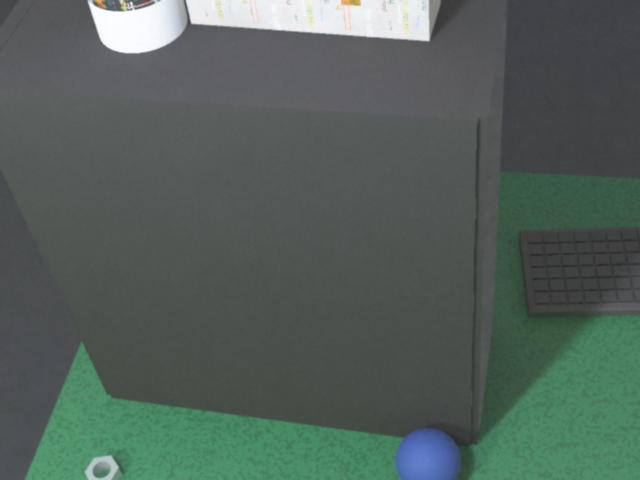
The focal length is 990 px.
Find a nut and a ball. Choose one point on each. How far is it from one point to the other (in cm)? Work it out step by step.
Nut: at (103, 465), depth ≈ 107.5 cm
Ball: at (428, 456), depth ≈ 97.9 cm
Difference across the image ≈ 34.5 cm
Depth difference = 107.5 - 97.9 = 9.6 cm
Straight-line distance = sqrt(difference across the image^2 + depth difference^2) = sqrt(34.5^2 + 9.6^2) = 35.8 cm
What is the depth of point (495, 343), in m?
1.140
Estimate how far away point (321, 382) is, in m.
1.022
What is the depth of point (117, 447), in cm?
109.8
